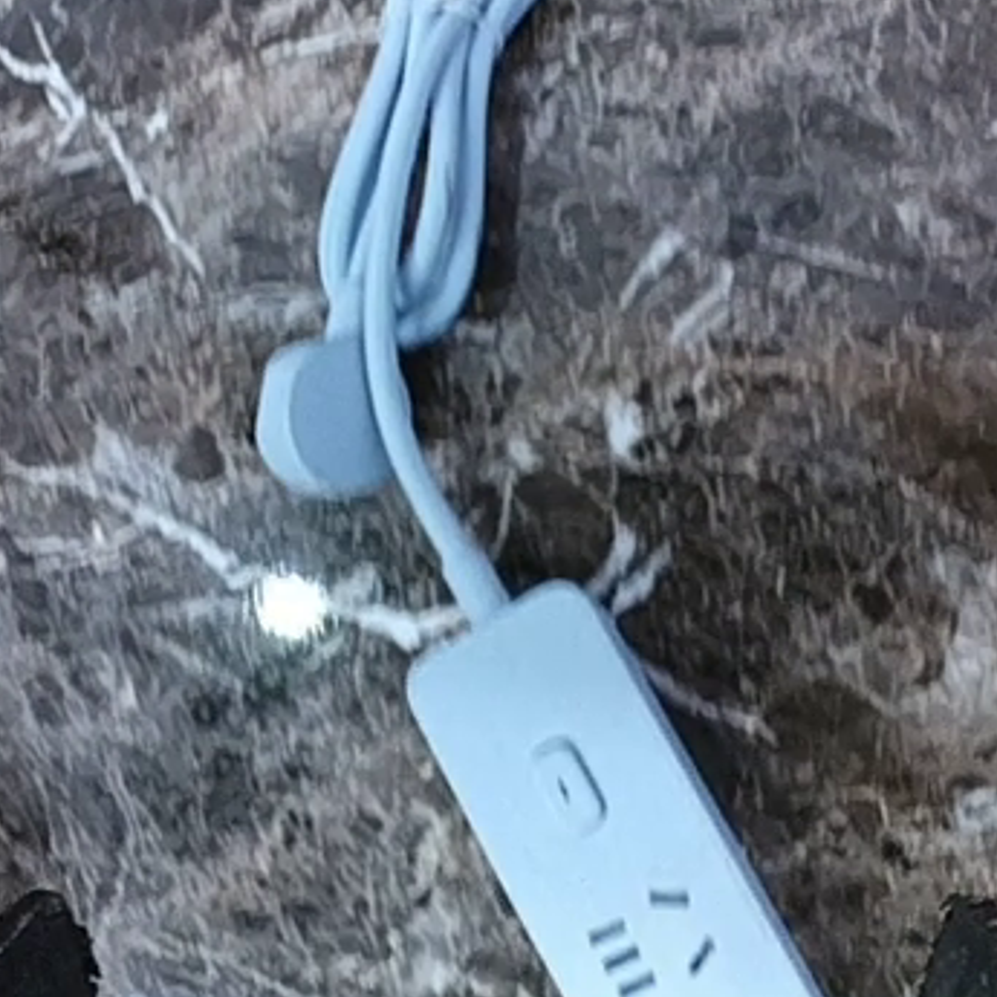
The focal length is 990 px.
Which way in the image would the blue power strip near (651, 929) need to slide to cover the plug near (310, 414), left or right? left
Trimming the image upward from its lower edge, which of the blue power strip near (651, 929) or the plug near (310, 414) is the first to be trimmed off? the blue power strip
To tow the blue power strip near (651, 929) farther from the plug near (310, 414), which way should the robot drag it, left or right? right
